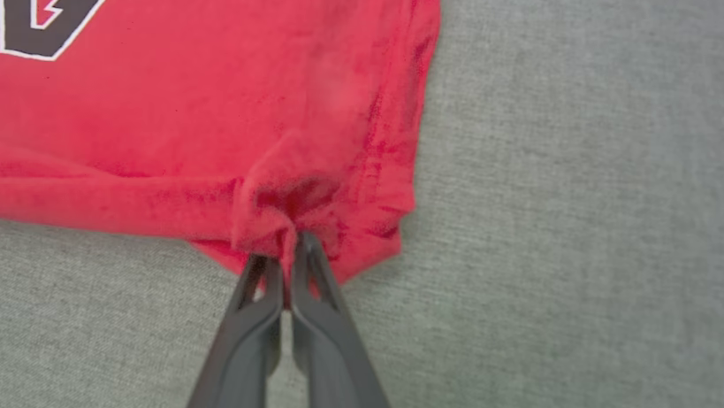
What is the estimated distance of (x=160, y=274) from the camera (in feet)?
0.459

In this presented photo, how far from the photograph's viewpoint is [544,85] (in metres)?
0.173

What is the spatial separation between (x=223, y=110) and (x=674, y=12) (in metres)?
0.180

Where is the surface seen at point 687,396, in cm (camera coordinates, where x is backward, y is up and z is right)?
(-14.0, -5.7, 9.5)

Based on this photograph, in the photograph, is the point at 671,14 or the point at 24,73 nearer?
the point at 24,73

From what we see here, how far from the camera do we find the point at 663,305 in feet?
0.485

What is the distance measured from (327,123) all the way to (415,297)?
0.066 meters

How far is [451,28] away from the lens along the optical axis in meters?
0.180

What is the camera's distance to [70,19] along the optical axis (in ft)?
0.563

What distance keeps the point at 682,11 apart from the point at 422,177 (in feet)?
0.423

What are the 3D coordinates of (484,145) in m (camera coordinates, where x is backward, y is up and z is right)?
(-0.162, 0.020, 0.042)

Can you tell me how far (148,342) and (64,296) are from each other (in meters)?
0.037

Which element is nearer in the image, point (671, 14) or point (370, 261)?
point (370, 261)

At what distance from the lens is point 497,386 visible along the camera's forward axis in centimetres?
13.7

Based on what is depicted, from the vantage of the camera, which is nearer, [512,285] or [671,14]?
[512,285]

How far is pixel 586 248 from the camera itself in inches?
5.99

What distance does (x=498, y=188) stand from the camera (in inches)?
6.17

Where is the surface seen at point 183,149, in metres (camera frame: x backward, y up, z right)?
(-0.149, 0.020, -0.064)

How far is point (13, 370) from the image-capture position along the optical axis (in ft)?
0.422

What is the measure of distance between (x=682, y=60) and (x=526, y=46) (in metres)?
0.057

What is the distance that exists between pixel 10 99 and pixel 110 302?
9.6 cm
